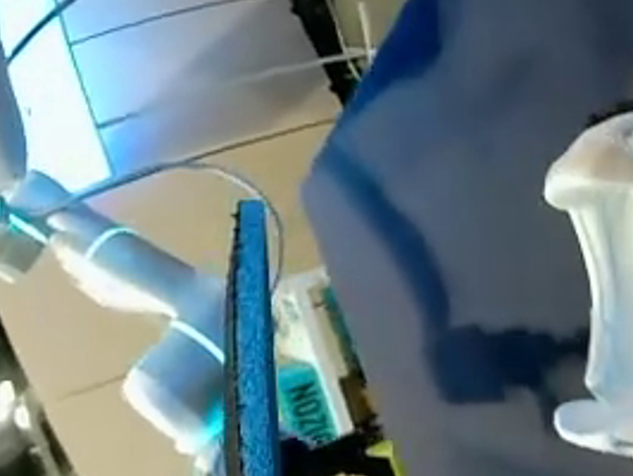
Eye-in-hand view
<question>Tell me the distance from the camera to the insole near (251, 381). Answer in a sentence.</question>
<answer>That's 4.0 inches.</answer>
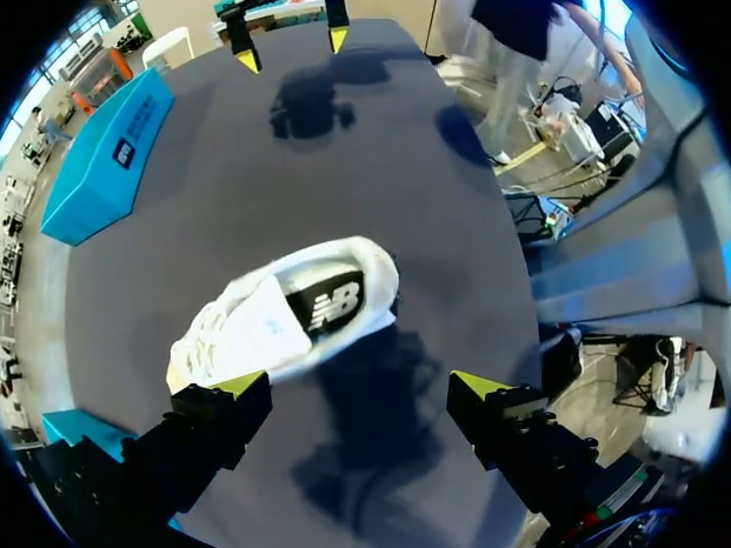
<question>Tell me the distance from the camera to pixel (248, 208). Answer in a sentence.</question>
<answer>That's 12.0 inches.</answer>
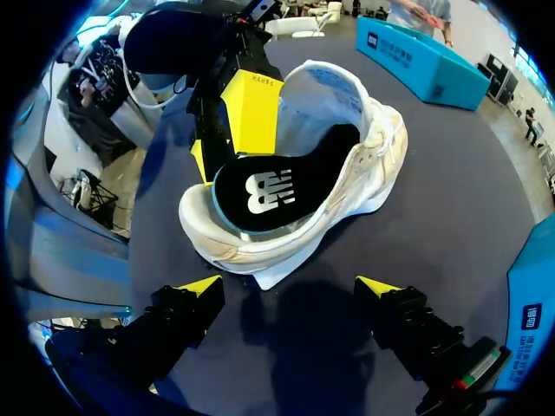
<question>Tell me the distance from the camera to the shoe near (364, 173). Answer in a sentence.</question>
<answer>That's 4.9 inches.</answer>
